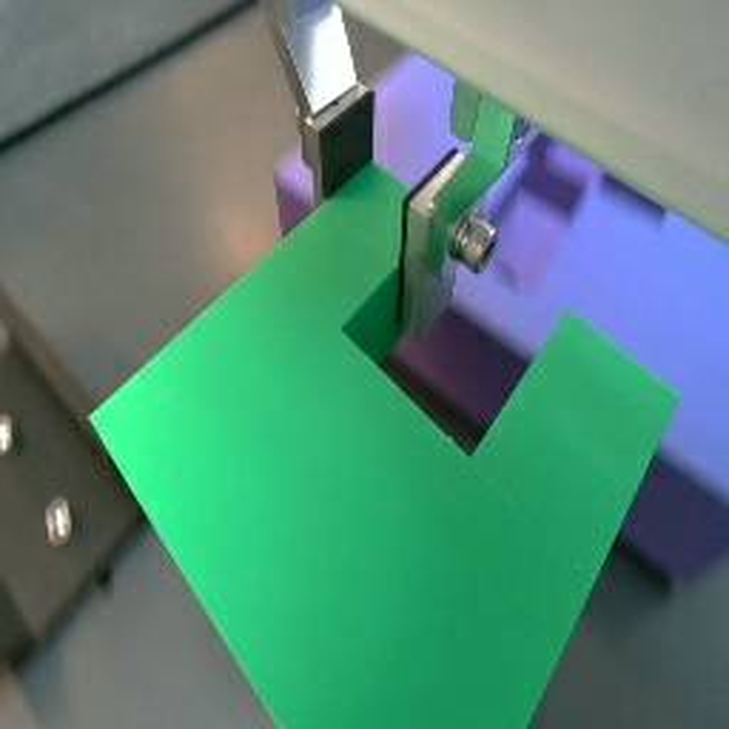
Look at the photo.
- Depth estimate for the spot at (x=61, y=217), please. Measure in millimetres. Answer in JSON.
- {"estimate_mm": 293}
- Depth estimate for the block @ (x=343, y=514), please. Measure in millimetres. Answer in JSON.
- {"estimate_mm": 97}
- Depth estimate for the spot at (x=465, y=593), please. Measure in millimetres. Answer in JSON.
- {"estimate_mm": 89}
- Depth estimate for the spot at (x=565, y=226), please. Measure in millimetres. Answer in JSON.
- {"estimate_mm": 245}
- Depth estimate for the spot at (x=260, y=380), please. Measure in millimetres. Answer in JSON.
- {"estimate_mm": 113}
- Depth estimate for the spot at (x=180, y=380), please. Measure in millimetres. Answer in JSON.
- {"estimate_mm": 113}
